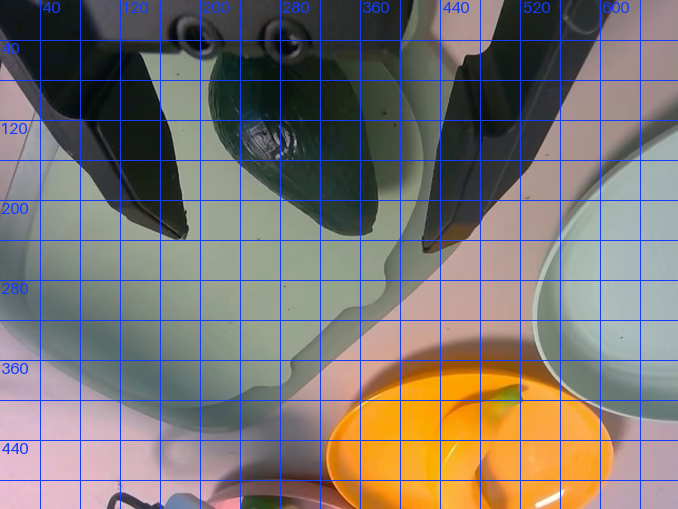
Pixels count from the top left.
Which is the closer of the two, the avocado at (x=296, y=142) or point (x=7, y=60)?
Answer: Point (x=7, y=60).
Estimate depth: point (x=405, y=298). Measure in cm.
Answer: ~26.6 cm.
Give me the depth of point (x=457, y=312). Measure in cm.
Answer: ~27.0 cm.
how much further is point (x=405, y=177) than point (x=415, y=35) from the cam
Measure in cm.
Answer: ~3.4 cm.
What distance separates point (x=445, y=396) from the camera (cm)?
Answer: ~29.8 cm.
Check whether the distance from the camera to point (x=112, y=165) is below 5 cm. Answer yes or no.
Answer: No.
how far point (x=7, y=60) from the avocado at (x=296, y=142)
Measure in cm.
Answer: ~8.9 cm.
